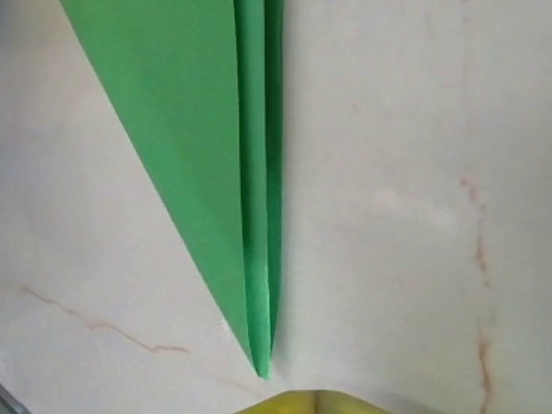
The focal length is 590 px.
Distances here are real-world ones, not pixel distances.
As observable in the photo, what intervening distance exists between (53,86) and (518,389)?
12.5 cm

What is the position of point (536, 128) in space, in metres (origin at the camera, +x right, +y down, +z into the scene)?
(0.031, -0.009, 0.069)

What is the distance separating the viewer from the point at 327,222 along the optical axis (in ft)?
0.321

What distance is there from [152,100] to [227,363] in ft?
0.194

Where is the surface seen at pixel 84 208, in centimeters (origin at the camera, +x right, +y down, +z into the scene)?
(-5.0, 0.0, 15.7)

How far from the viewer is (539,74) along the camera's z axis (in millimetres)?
67

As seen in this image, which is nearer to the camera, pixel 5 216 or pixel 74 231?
pixel 74 231

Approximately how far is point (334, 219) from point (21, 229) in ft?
0.433

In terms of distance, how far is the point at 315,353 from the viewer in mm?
110

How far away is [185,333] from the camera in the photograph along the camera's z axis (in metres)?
0.140

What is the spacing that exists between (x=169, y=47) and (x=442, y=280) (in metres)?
0.065

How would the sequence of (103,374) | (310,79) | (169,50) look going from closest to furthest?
(310,79) → (169,50) → (103,374)

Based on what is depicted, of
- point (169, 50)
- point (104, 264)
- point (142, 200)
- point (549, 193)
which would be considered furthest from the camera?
point (104, 264)

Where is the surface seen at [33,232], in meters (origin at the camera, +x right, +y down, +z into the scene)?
(-0.075, 0.008, 0.186)

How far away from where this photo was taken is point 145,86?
12.1cm

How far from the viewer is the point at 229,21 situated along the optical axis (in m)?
0.098

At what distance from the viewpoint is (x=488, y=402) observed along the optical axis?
86 millimetres

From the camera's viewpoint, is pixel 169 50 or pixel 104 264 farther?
pixel 104 264

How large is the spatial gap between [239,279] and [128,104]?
45 mm

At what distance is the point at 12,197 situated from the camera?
18.9 centimetres

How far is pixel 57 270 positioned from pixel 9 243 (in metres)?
0.033

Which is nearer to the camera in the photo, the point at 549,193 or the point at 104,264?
the point at 549,193

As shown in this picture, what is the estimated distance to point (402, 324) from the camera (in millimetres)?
93
